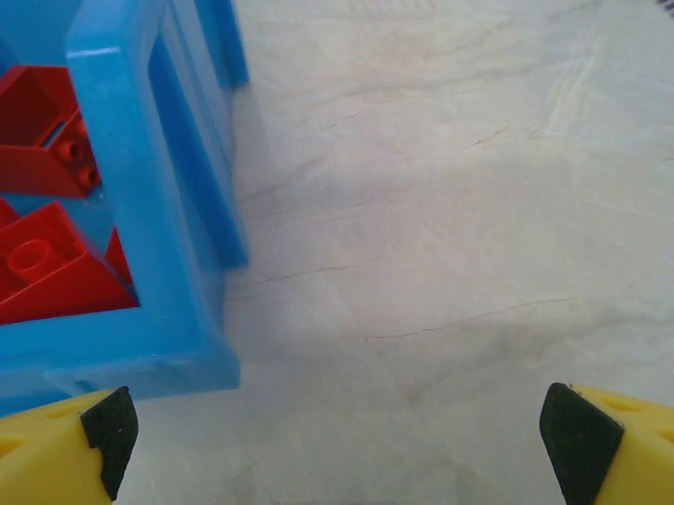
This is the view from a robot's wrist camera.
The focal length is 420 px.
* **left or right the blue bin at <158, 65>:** Left.
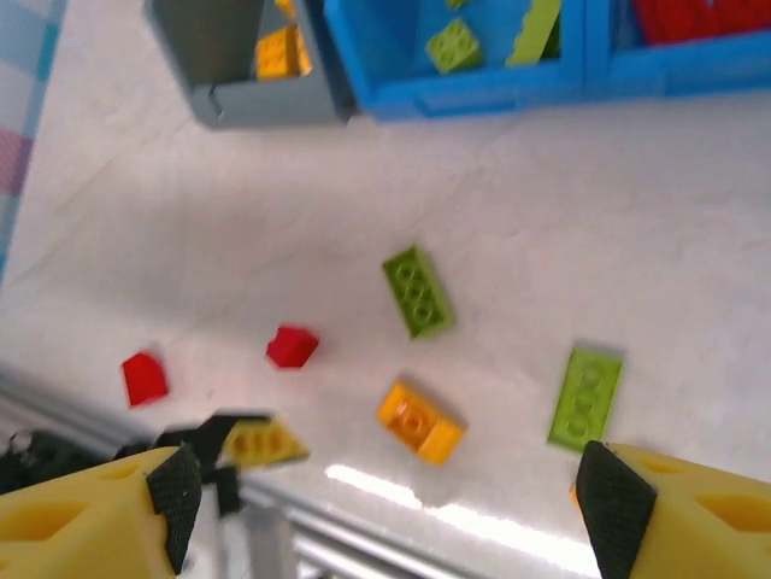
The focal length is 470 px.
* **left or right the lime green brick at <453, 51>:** Right.
